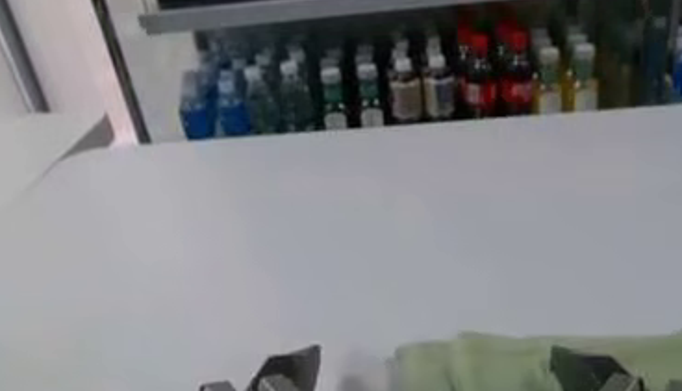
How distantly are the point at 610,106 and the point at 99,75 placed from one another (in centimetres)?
157.5

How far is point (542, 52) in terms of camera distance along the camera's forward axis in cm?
117.2

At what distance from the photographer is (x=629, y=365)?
208 millimetres

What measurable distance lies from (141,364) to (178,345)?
16mm

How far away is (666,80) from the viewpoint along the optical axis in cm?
102.9

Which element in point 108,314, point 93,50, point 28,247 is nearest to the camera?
point 108,314

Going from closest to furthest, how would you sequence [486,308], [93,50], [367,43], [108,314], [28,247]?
1. [486,308]
2. [108,314]
3. [28,247]
4. [367,43]
5. [93,50]

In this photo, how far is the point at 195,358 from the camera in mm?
249

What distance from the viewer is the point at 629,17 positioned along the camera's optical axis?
104.1 centimetres

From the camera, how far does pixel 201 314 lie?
0.273 meters

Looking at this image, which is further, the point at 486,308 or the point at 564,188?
the point at 564,188

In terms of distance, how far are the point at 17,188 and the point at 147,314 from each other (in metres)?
0.190

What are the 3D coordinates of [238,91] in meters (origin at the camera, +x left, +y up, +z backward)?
(0.204, 0.209, -1.272)

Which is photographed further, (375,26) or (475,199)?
(375,26)

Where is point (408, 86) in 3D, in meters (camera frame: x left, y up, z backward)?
(-0.136, 0.214, -1.205)

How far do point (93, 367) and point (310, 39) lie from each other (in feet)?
4.039

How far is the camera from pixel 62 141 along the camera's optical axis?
47.2 centimetres

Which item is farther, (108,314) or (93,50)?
(93,50)

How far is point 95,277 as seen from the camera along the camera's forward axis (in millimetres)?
312

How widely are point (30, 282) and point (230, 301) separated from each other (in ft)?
0.365

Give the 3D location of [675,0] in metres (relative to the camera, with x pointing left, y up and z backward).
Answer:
(-0.556, 0.323, -0.972)

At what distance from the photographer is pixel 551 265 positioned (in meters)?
0.264

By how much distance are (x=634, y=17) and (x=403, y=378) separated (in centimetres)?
100.7
